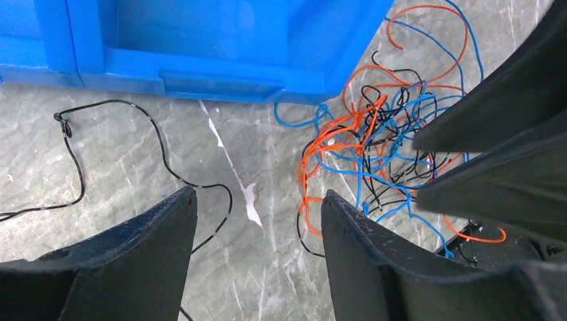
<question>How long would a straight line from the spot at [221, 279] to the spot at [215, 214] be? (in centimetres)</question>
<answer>Around 4.6 centimetres</answer>
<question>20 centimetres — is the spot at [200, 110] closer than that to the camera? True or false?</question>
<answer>False</answer>
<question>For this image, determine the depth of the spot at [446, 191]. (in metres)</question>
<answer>Around 0.166 metres</answer>
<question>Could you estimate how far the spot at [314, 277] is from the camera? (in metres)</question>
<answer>Around 0.268 metres</answer>
